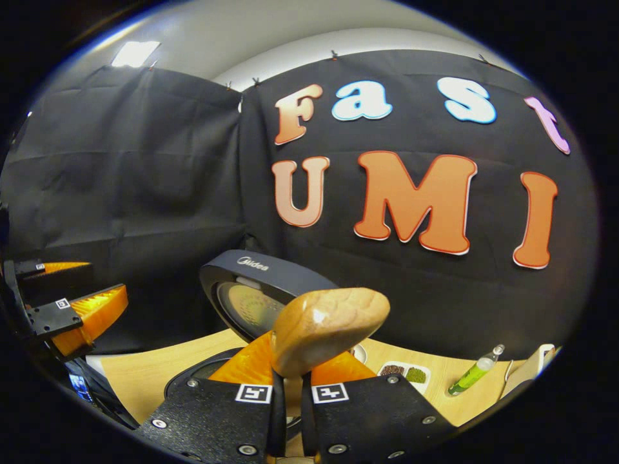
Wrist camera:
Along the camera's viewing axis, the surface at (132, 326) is 63.8 cm out.
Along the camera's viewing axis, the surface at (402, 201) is 54.0 cm out.
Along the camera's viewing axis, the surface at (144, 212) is 68.1 cm out.
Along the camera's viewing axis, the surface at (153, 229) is 71.7 cm out.
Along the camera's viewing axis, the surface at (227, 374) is 7.2 cm out.
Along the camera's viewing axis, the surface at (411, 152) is 50.2 cm out.
